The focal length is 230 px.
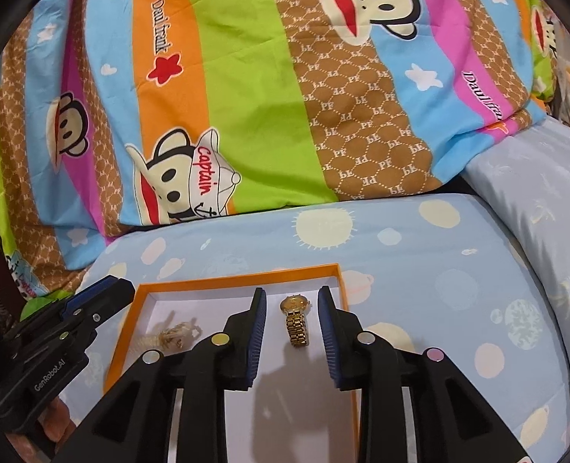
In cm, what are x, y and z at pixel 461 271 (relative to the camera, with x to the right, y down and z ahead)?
(16.0, 3.6, 16.3)

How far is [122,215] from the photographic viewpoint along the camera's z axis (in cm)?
38.5

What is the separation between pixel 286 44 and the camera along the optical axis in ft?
0.90

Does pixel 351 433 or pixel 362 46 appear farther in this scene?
pixel 362 46

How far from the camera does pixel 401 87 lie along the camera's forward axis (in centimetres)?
27.0

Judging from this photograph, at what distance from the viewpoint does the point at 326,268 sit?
17.6cm

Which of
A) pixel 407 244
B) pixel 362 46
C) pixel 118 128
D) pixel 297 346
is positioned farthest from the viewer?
pixel 118 128

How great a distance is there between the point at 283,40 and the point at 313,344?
1.320ft

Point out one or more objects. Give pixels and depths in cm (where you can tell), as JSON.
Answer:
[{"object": "gold watch", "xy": [296, 322], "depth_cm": 16.2}, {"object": "pale blue pillow", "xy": [543, 195]}]

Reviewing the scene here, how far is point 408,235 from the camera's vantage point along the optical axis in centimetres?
21.1

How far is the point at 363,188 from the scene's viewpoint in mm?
273

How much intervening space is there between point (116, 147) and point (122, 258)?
23.1cm

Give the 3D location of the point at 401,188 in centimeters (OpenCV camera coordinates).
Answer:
(14.1, -5.4, 25.4)

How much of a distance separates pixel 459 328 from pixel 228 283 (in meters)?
0.20

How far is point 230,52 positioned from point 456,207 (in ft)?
1.32

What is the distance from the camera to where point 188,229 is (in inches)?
12.15

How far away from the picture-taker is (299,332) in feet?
0.52

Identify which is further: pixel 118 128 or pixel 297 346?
pixel 118 128
